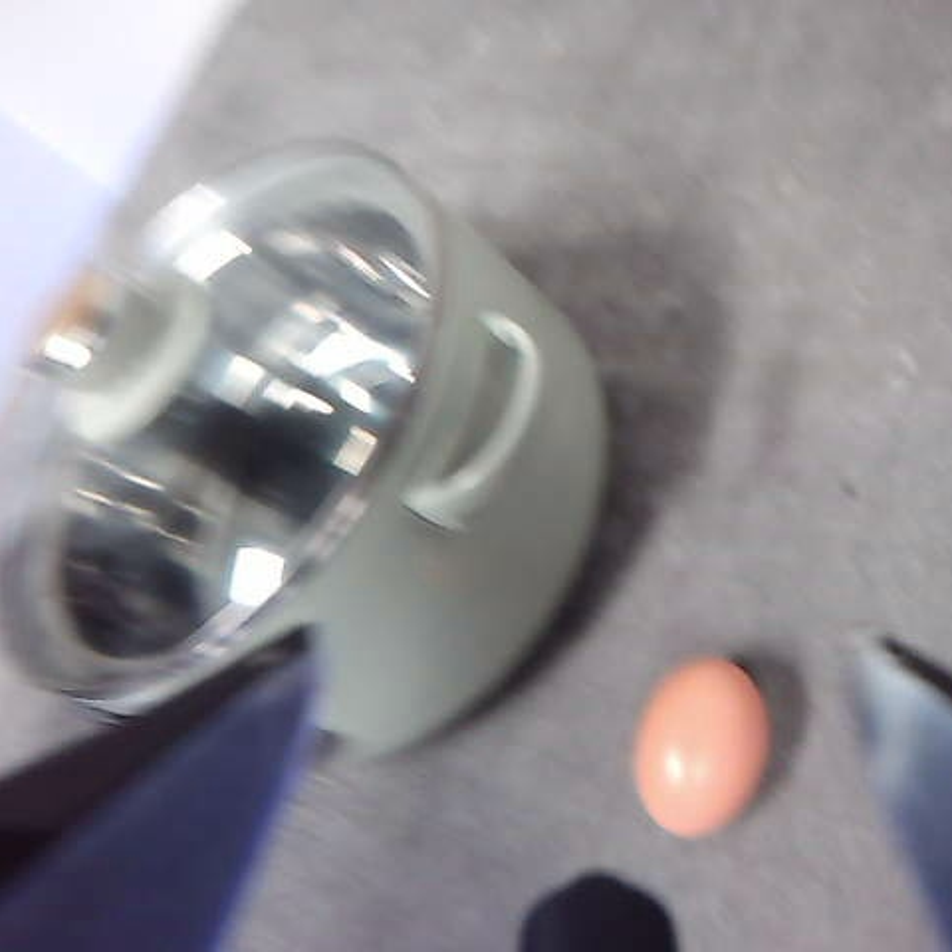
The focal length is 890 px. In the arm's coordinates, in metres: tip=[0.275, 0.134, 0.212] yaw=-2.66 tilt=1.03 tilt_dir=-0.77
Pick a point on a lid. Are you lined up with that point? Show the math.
Lid: pixel (284, 306)
Going straight down, the gripper lands at: (878, 866)
Error right in the picture ~ -0.212 m
Error up in the picture ~ 0.245 m
Picture right, in the arm's axes = (cos(yaw), sin(yaw)) = (cos(-2.66), sin(-2.66)) = (-0.886, -0.463)
Picture up, in the arm's axes = (-sin(yaw), cos(yaw)) = (0.463, -0.886)
Move = error right * picture right + error up * picture up = -0.212 * (-0.886, -0.463) + 0.245 * (0.463, -0.886) = (0.301, -0.119) m
Target = tip + move = (0.275, 0.134) + (0.301, -0.119) = (0.576, 0.015) m
Distance to move = sqrt(0.301**2 + (-0.119)**2) = 0.324 m
Lined up (within 0.02 m)? 0.324 >= 0.02, so no
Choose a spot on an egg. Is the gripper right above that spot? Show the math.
Egg: pixel (703, 738)
Going straight down, the gripper lands at: (878, 866)
Error right in the picture ~ -0.042 m
Error up in the picture ~ 0.036 m
Picture right, in the arm's axes = (cos(yaw), sin(yaw)) = (cos(-2.66), sin(-2.66)) = (-0.886, -0.463)
Picture up, in the arm's axes = (-sin(yaw), cos(yaw)) = (0.463, -0.886)
Move = error right * picture right + error up * picture up = -0.042 * (-0.886, -0.463) + 0.036 * (0.463, -0.886) = (0.054, -0.012) m
Target = tip + move = (0.275, 0.134) + (0.054, -0.012) = (0.329, 0.122) m
Distance to move = sqrt(0.054**2 + (-0.012)**2) = 0.055 m
Lined up (within 0.02 m)? 0.055 >= 0.02, so no
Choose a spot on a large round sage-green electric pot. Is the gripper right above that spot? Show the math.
Large round sage-green electric pot: pixel (312, 411)
Going straight down, the gripper lands at: (878, 866)
Error right in the picture ~ -0.227 m
Error up in the picture ~ 0.217 m
Picture right, in the arm's axes = (cos(yaw), sin(yaw)) = (cos(-2.66), sin(-2.66)) = (-0.886, -0.463)
Picture up, in the arm's axes = (-sin(yaw), cos(yaw)) = (0.463, -0.886)
Move = error right * picture right + error up * picture up = -0.227 * (-0.886, -0.463) + 0.217 * (0.463, -0.886) = (0.302, -0.087) m
Target = tip + move = (0.275, 0.134) + (0.302, -0.087) = (0.577, 0.047) m
Distance to move = sqrt(0.302**2 + (-0.087)**2) = 0.314 m
Lined up (within 0.02 m)? 0.314 >= 0.02, so no
